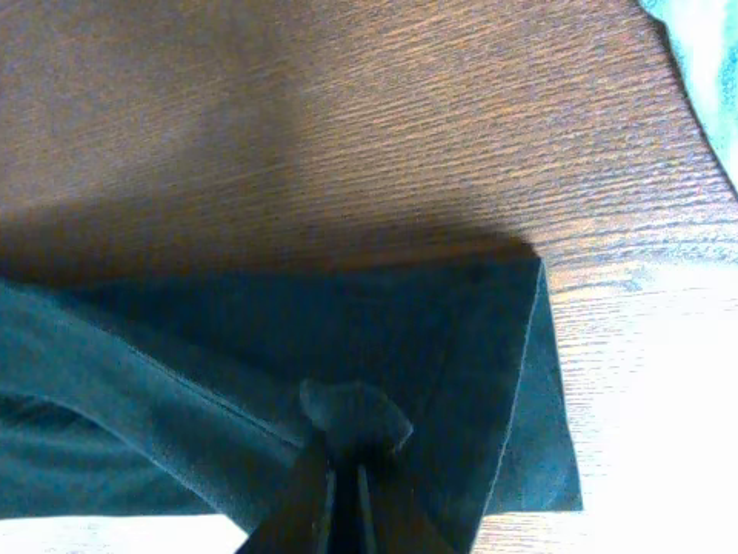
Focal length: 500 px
From this vantage point, how far off is the black fabric near (88, 383) in inches? The camera is 10.0 inches from the black fabric near (88, 383).
The spot at (40, 425) closer than 7 inches to the lens? no
How far is the spot at (39, 507) from me, looking through this camera in inches? Depth: 11.7 inches.
